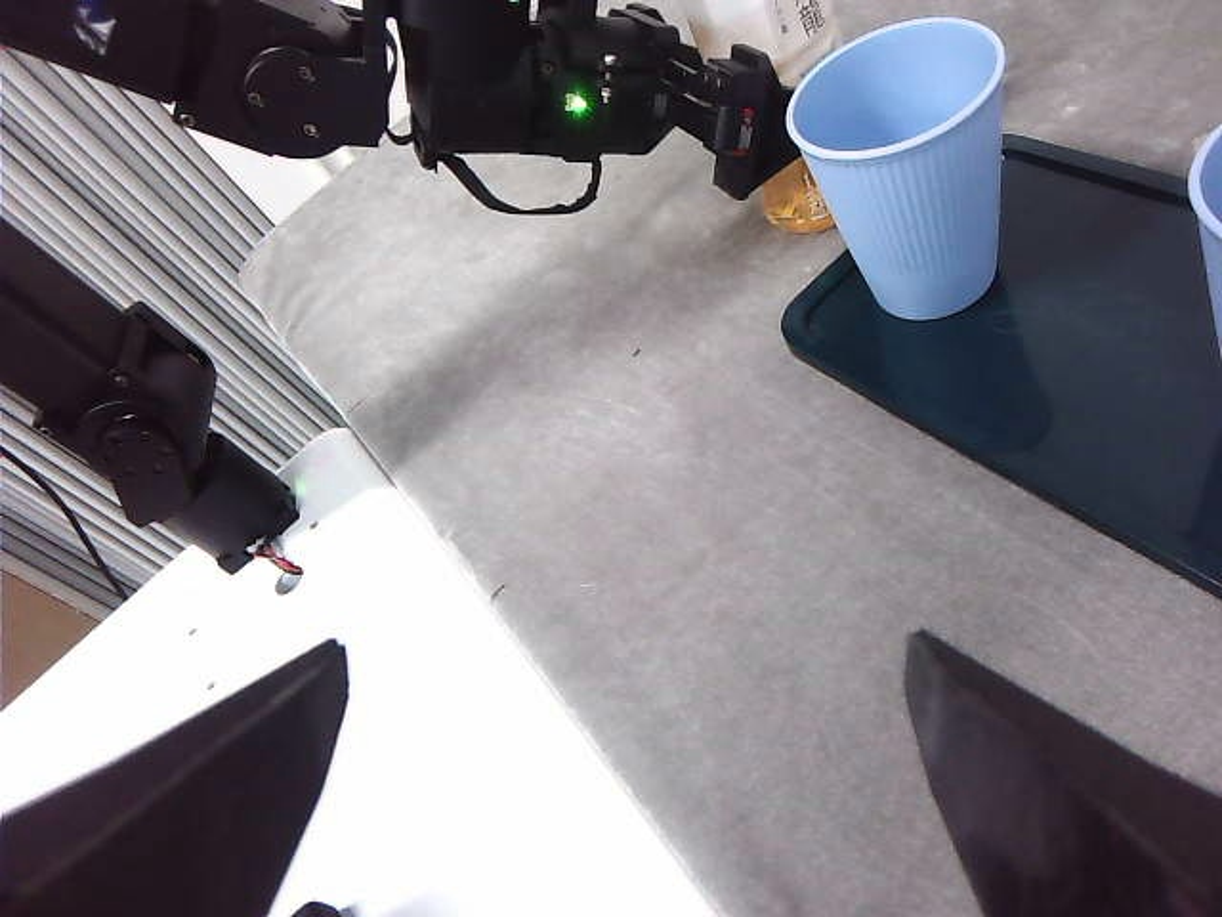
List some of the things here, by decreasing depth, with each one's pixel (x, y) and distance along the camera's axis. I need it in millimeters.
- light blue plastic cup: [898, 128], 386 mm
- black tray: [1087, 377], 353 mm

